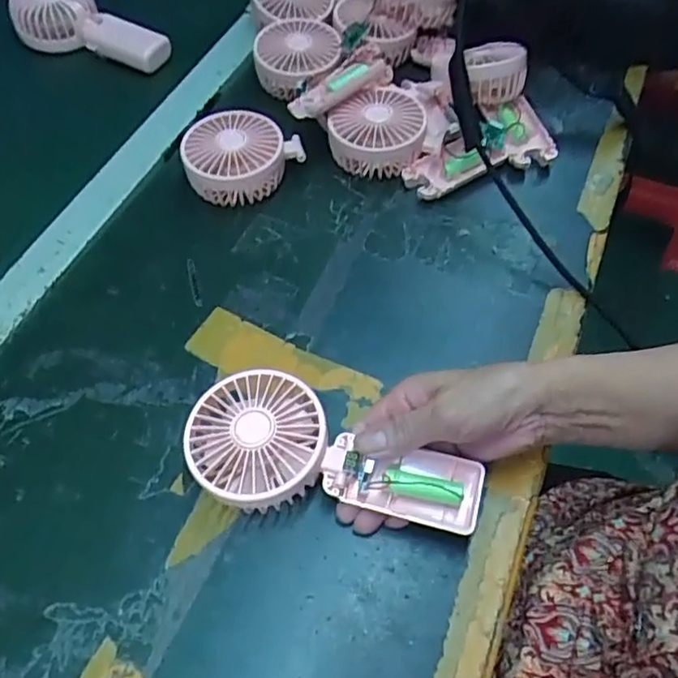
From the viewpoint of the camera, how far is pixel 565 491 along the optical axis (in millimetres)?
516

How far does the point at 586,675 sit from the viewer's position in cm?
31.5

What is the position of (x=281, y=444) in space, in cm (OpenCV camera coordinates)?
(-3.5, 6.4, 36.8)

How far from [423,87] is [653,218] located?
0.955 meters

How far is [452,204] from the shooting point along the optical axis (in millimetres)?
536

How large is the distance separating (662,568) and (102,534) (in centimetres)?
32.0

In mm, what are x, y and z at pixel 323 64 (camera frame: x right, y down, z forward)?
(-16, -271, 600)

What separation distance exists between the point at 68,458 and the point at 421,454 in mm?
240

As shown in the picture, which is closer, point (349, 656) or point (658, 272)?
point (349, 656)

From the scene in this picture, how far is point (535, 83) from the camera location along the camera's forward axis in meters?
0.612

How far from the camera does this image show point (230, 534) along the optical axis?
382mm

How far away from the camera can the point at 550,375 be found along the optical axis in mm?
357

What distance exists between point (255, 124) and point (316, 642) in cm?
41.7

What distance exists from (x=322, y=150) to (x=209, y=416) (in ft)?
0.974

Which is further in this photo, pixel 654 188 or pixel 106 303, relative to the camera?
pixel 654 188

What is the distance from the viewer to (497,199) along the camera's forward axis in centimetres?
53.4

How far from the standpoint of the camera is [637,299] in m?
1.514

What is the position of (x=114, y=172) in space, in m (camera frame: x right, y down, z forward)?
(-0.201, -0.149, 0.544)

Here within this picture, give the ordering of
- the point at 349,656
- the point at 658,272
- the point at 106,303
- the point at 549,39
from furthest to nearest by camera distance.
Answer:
the point at 658,272
the point at 549,39
the point at 106,303
the point at 349,656

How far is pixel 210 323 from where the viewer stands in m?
0.471

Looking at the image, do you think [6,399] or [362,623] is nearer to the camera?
[362,623]

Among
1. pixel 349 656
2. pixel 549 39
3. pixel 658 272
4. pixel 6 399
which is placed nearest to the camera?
pixel 349 656

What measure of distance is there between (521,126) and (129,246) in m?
0.372
